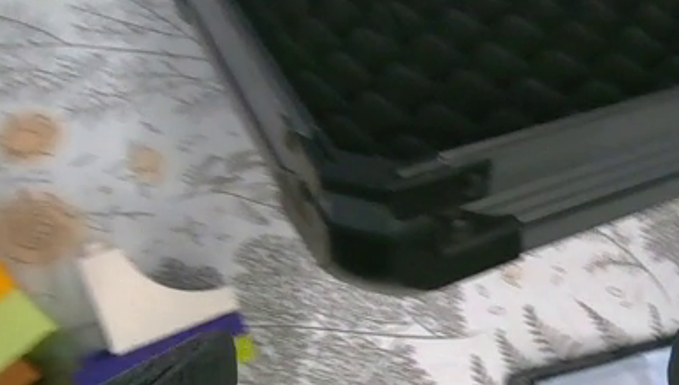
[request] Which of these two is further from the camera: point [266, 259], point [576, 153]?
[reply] point [266, 259]
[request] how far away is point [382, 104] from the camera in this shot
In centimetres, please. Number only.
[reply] 22.3
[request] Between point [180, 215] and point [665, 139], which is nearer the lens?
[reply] point [665, 139]
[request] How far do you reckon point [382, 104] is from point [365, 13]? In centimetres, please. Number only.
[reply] 5.9
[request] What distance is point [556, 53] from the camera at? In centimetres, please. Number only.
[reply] 24.1
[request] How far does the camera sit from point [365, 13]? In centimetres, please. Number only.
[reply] 26.9
